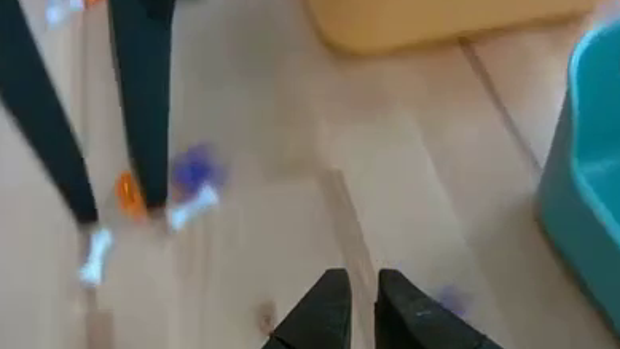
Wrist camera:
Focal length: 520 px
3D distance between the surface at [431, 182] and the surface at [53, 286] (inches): 7
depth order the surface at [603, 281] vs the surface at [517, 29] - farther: surface at [517, 29]
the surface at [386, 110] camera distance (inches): 11
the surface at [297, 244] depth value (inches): 9
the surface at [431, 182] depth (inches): 10
